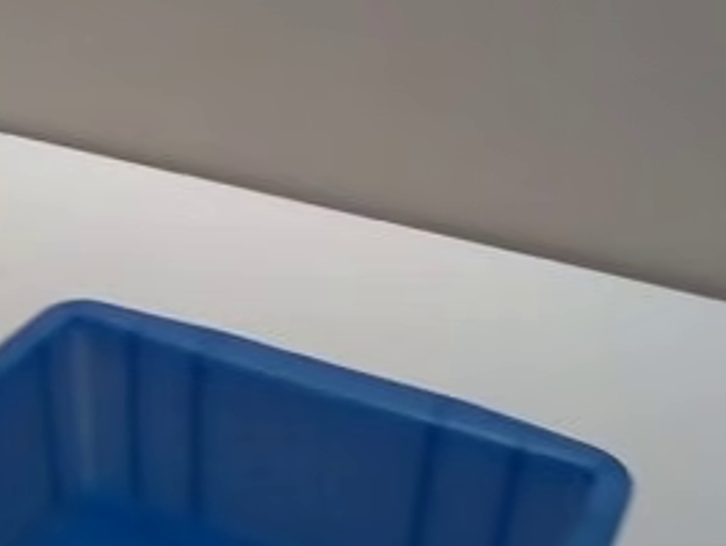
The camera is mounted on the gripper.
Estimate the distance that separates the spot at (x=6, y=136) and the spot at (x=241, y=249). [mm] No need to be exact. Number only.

190

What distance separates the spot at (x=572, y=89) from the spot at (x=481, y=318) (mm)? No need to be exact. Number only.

110

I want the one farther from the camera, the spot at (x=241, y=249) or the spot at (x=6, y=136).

spot at (x=6, y=136)

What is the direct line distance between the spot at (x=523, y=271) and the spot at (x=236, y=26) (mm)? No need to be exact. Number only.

186

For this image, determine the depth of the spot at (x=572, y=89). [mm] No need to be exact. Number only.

506

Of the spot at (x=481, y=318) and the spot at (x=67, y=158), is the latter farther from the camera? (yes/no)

Yes.

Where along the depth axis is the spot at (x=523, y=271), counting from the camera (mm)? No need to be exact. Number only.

520

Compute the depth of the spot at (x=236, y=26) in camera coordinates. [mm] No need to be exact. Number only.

551

